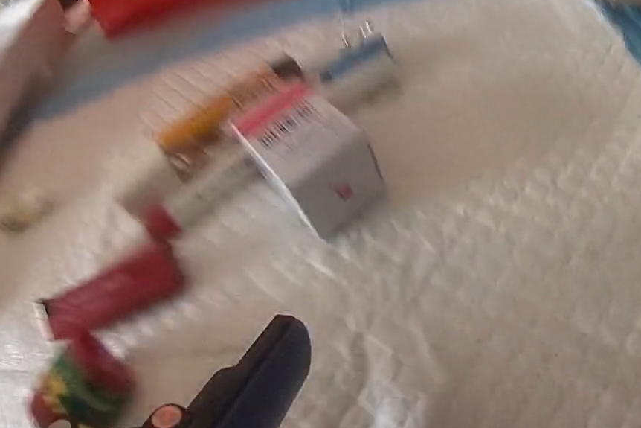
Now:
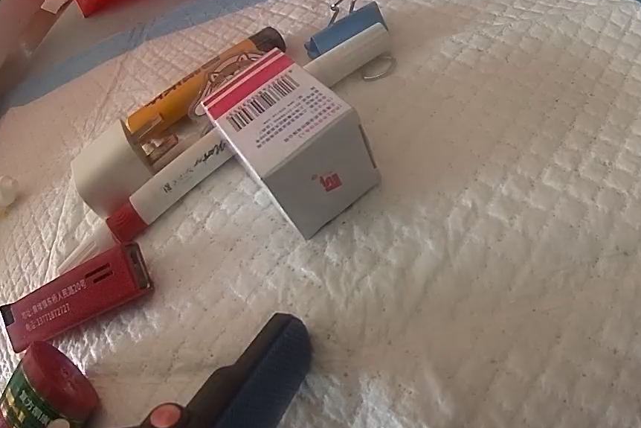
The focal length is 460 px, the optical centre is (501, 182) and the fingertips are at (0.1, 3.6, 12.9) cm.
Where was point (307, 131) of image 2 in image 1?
[324, 149]
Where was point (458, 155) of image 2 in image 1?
[453, 170]
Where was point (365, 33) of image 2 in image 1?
[374, 63]
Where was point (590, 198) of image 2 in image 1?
[566, 206]
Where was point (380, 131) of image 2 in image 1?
[386, 149]
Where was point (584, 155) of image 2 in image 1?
[562, 168]
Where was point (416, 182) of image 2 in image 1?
[417, 193]
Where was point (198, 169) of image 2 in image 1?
[227, 180]
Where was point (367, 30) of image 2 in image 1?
[376, 60]
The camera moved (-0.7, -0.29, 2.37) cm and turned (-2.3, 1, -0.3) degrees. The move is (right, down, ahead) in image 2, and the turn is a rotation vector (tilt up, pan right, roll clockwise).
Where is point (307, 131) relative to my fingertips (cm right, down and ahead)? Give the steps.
In image 1: (324, 149)
Lens distortion: too large to triangulate
Depth ≈ 11.1 cm
Right of the camera ≈ -5.0 cm
Down from the camera ≈ -1.3 cm
Offset = (right, down, depth) - fingertips = (-5.0, -1.3, 11.1) - (0.1, 3.6, 12.9) = (-5.1, -4.9, -1.8) cm
Between the fingers? no
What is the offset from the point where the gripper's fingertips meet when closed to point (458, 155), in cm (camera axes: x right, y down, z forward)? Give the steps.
In image 1: (453, 170)
Lens distortion: small
Corrected for the turn = (453, 170) rotated by (2.3, -1, 0.3) degrees = (445, 151)
Parallax in x = 445 - 458 = -13 px
Pixels from centre = 445 - 501 = -56 px
Depth = (focal length · move right - pixels from centre · move ahead) / parallax = (460 · (-0.7) - (-56) · 2.37) / (-13) = (-322 - (-132.72)) / (-13) = -189.28 / (-13) = 14.6 cm
Right of the camera = (x - centre x) · depth / focal length = (458 - 501) · 14.6 / 460 = -1.4 cm
Down from the camera = (y - centre y) · depth / focal length = (155 - 182) · 14.6 / 460 = -0.9 cm
Offset = (right, down, depth) - fingertips = (-1.4, -0.9, 14.6) - (0.1, 3.6, 12.9) = (-1.5, -4.5, 1.7) cm
Between the fingers? no
